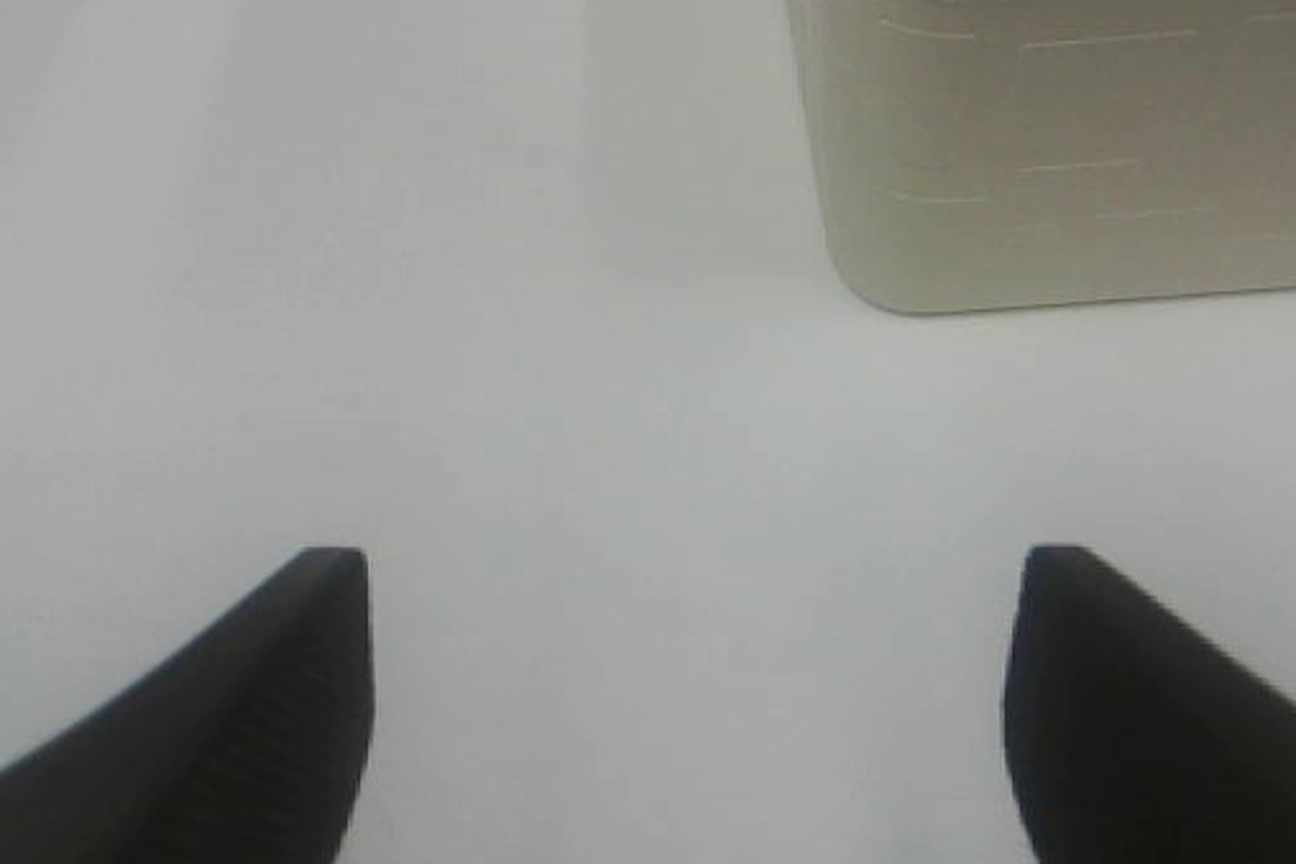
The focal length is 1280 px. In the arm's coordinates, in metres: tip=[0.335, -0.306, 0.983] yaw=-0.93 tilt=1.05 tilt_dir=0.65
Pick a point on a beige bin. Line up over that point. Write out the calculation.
Beige bin: pixel (1149, 47)
Where the gripper would land: below the image
Error right in the image ≈ 0.128 m
Error up in the image ≈ 0.222 m
Image right, in the arm's axes = (cos(yaw), sin(yaw)) = (cos(-0.93), sin(-0.93)) = (0.598, -0.802)
Image up, in the arm's axes = (-sin(yaw), cos(yaw)) = (0.802, 0.598)
Move = error right × image right + error up × image up = 0.128 × (0.598, -0.802) + 0.222 × (0.802, 0.598) = (0.255, 0.030) m
Goal = tip + move = (0.335, -0.306) + (0.255, 0.030) = (0.590, -0.276) m
Distance to move = √(0.255² + 0.030²) = 0.257 m
Lined up to begin with (within 0.02 m)? 0.257 ≥ 0.02, so no
